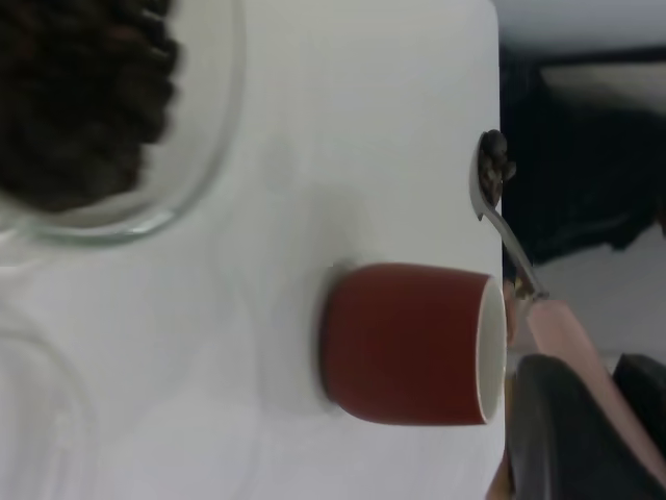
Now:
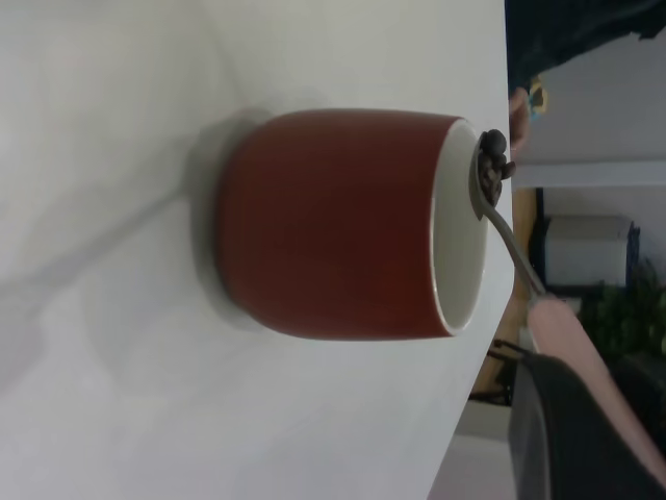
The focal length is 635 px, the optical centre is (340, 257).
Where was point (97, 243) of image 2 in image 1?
[267, 331]
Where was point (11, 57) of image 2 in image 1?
[250, 215]
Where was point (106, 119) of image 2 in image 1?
[281, 256]
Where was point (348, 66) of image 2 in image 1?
[401, 244]
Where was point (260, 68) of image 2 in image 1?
[354, 238]
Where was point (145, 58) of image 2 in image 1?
[302, 224]
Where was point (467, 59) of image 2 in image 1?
[475, 253]
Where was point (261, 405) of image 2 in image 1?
[330, 484]
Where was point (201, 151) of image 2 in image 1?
[320, 285]
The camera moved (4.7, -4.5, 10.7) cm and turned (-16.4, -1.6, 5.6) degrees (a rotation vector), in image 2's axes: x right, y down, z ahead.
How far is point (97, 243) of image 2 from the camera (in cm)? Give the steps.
Same point in image 1: (267, 331)
Lens distortion: small
Corrected for the turn = (267, 331) rotated by (16.4, 1.6, -5.6) degrees = (283, 154)
Parallax in x = 283 - 97 = 186 px
Pixels from centre = 283 - 340 = -57 px
Depth = (focal length · move right - pixels from centre · move ahead) / parallax = (635 · 4.7 - (-57) · 10.7) / 186 = (2984.5 - (-609.9)) / 186 = 3594.4 / 186 = 19.3 cm
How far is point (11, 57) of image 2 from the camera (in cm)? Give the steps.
Same point in image 1: (250, 215)
Lens distortion: small
Corrected for the turn = (250, 215) rotated by (16.4, 1.6, -5.6) degrees = (250, 33)
Parallax in x = 250 - 11 = 239 px
Pixels from centre = 250 - 340 = -90 px
Depth = (focal length · move right - pixels from centre · move ahead) / parallax = (635 · 4.7 - (-90) · 10.7) / 239 = (2984.5 - (-963)) / 239 = 3947.5 / 239 = 16.5 cm
